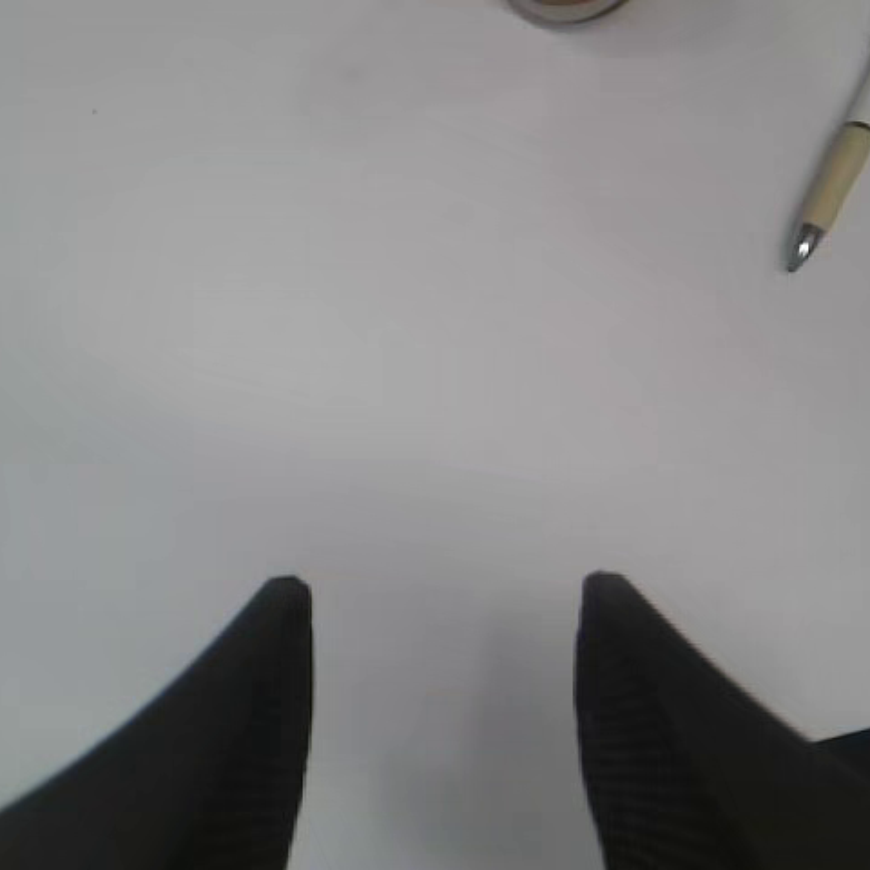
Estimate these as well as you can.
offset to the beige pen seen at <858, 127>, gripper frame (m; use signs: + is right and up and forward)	0.14, 0.05, 0.22
